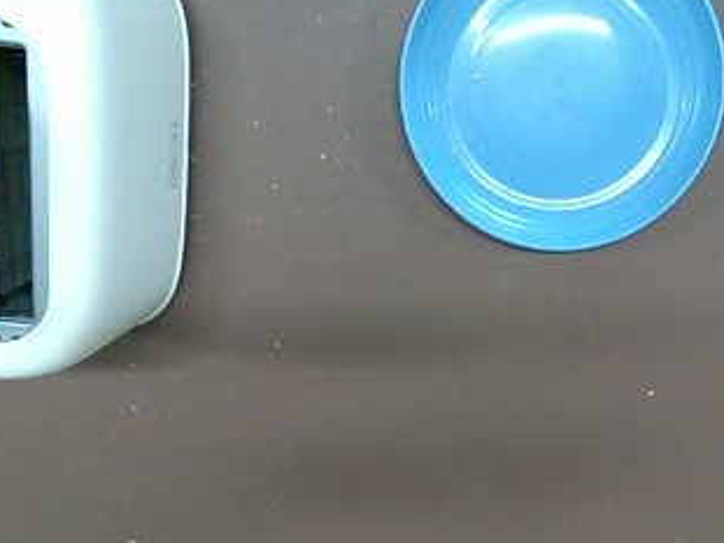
**I want to know how far the spot at (313, 178) is from the camera. (in cm) Roughly is fine.**
59

**Report the depth value at the spot at (122, 22). (in cm) Roughly is fine.**
47

**Where along the depth axis is the spot at (557, 299), counting from the camera in cm? Roughly is fine.**
59

**From this vantage point, how far off is the spot at (664, 243) in cm? Roughly is fine.**
58

**Find the depth of the spot at (462, 161). (in cm) Roughly is fine.**
57

**From the camera, how far is the spot at (110, 518) in cm? Roughly is fine.**
64

**Straight-line distance, the spot at (124, 390) to the spot at (664, 243) in cm? Roughly is fine.**
38

**In this picture, how far from the camera is the spot at (124, 390) in cm? Roughly is fine.**
63

